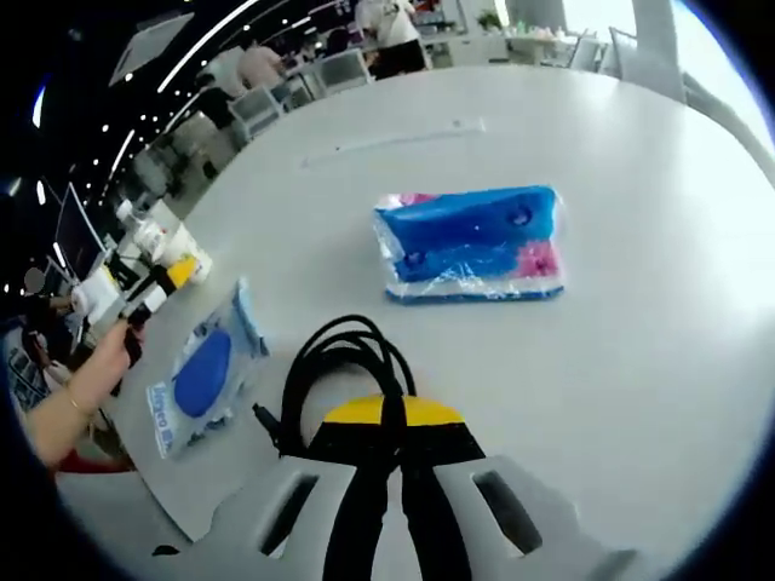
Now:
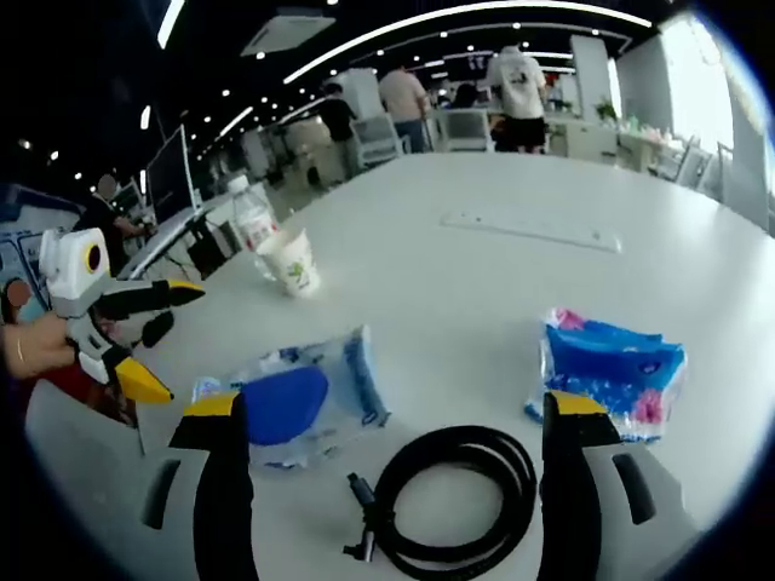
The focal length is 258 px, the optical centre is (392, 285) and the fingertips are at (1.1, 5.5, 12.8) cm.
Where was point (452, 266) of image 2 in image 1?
[313, 198]
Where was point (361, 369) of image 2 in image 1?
[242, 313]
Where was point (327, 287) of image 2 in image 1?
[219, 262]
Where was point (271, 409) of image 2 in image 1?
[198, 381]
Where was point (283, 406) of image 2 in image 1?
[204, 374]
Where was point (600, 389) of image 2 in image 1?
[463, 253]
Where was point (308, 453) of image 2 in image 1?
[228, 403]
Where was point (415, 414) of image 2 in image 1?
[294, 329]
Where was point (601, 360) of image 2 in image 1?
[453, 224]
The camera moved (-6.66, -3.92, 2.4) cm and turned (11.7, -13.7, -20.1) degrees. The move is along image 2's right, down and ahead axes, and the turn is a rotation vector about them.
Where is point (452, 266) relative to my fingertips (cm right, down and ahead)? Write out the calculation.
Match in image 1: (313, 198)
Lens distortion: too large to triangulate
Estimated depth ≈ 31.5 cm
Right of the camera = (x - centre x) * depth / focal length = (452 - 392) * 31.5 / 258 = 7.3 cm
Down from the camera = (y - centre y) * depth / focal length = (266 - 285) * 31.5 / 258 = -2.3 cm
From the fingertips = (right, down, depth) - fingertips = (7.3, -2.3, 31.5) - (1.1, 5.5, 12.8) = (6.2, -7.8, 18.7) cm
Between the fingers? no
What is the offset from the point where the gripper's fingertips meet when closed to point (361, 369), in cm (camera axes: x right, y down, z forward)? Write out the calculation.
Match in image 1: (242, 313)
Lens distortion: too large to triangulate
Estimated depth ≈ 19.7 cm
Right of the camera ≈ -2.5 cm
Down from the camera ≈ 6.7 cm
From the fingertips = (right, down, depth) - fingertips = (-2.5, 6.7, 19.7) - (1.1, 5.5, 12.8) = (-3.6, 1.2, 6.9) cm
Between the fingers? no
